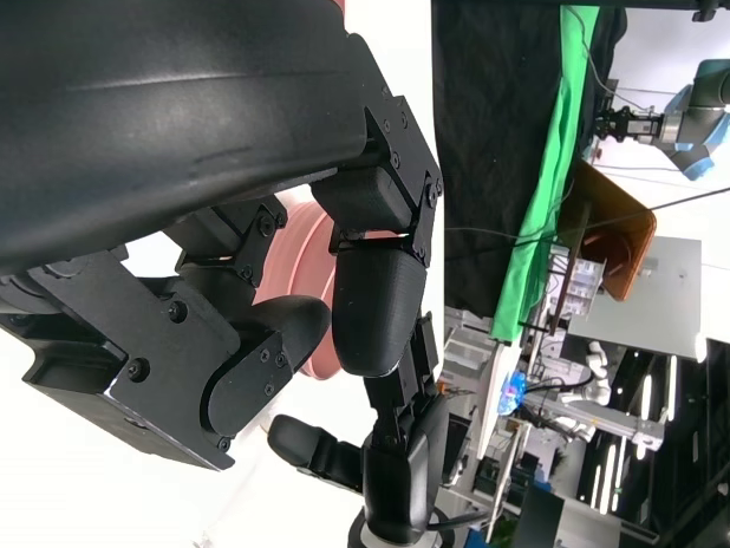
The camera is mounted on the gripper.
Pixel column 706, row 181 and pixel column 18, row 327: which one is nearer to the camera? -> Pixel column 18, row 327
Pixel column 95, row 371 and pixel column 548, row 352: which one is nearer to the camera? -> Pixel column 95, row 371
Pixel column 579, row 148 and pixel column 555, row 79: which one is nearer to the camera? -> Pixel column 555, row 79
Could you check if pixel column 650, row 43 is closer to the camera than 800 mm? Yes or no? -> No
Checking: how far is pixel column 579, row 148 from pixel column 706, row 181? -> 1077 mm
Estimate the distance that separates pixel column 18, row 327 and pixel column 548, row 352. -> 3461 mm
